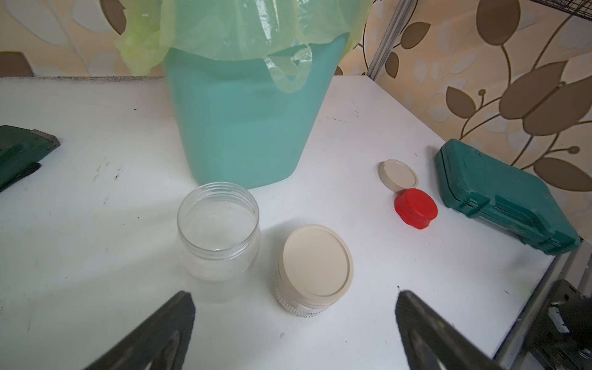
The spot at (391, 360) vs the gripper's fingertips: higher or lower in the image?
lower
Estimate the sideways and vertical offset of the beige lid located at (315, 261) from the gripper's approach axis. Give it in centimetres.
2.2 centimetres to the right and 7.9 centimetres down
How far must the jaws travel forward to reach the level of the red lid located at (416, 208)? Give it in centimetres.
about 24.7 centimetres
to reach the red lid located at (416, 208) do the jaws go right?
yes
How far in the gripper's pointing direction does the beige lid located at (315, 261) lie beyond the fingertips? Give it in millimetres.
about 99 millimetres
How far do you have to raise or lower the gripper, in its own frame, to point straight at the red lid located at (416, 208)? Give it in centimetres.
11.4 centimetres down
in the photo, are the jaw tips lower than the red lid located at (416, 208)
yes
